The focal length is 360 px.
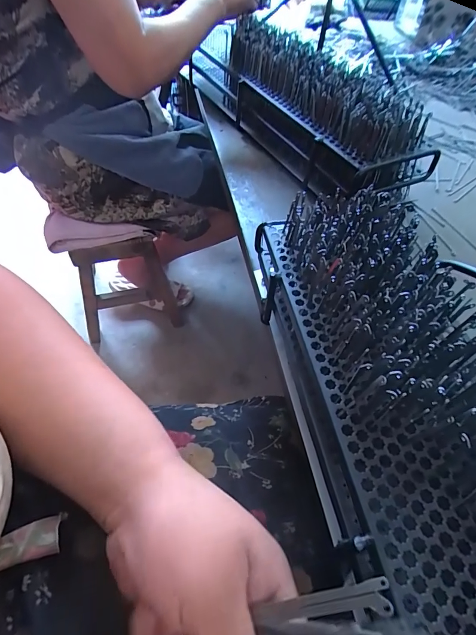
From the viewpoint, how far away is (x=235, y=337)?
1.057m

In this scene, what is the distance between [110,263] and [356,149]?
79.1 centimetres

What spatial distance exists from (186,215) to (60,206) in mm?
248

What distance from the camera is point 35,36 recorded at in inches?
20.52

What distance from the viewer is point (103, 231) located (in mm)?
739

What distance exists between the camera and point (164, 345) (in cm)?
103.8

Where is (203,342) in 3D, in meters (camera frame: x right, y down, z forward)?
(-0.101, 0.074, 1.052)

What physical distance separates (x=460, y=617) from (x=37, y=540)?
22.7 centimetres

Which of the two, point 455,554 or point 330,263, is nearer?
point 455,554

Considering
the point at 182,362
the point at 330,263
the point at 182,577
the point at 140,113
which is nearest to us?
the point at 182,577

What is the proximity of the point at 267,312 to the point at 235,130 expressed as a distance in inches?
18.26

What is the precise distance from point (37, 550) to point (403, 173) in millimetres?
575

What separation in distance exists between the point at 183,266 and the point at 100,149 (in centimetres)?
52.3

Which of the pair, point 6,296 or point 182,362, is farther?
point 182,362

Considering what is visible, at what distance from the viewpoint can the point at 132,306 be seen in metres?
1.002

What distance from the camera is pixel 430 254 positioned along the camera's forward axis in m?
0.314

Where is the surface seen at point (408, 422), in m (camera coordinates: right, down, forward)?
(0.120, 0.074, 0.253)

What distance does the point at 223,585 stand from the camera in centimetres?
15.7

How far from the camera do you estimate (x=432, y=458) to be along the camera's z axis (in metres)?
0.241

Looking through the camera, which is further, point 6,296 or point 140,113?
point 140,113

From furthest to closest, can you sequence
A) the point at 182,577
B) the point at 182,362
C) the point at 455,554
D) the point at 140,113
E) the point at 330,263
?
1. the point at 182,362
2. the point at 140,113
3. the point at 330,263
4. the point at 455,554
5. the point at 182,577

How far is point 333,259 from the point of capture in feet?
1.006

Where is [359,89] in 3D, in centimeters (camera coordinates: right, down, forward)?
(16.9, -31.7, 50.1)
